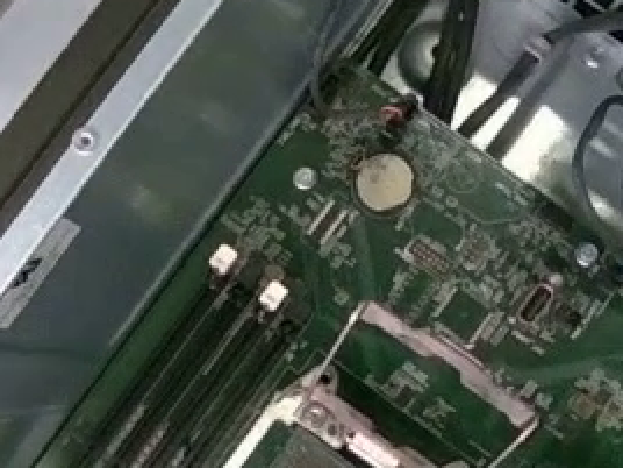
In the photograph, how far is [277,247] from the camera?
322 mm

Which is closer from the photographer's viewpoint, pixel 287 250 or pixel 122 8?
pixel 122 8

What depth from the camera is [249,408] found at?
1.025 feet

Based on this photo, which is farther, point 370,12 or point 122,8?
point 370,12

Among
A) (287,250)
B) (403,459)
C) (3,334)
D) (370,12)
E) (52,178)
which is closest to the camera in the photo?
(52,178)

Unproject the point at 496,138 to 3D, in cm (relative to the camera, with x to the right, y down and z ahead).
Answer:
(6.7, -3.4, 33.9)

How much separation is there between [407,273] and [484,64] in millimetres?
87

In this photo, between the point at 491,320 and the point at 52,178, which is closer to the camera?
the point at 52,178

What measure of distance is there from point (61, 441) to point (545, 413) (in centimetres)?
16.6

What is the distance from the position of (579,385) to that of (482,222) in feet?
0.21

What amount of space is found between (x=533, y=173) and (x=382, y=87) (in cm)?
6.3

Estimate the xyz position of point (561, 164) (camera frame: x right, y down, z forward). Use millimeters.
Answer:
(91, -25, 336)

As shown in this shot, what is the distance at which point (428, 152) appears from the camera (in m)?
0.33

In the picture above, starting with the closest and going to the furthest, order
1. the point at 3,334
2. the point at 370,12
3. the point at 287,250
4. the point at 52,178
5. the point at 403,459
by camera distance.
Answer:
the point at 52,178, the point at 3,334, the point at 403,459, the point at 287,250, the point at 370,12

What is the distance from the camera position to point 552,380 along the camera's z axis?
31.2 cm

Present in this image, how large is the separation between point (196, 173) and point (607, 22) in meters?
0.15

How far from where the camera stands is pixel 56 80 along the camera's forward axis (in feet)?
0.58

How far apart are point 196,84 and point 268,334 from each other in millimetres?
125

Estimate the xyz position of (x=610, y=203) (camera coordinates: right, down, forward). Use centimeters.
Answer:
(10.7, -1.1, 33.2)

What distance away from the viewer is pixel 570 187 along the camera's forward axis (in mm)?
334

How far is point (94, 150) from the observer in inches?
6.91

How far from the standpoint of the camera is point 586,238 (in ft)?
1.05

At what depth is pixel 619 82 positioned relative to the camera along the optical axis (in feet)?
1.12
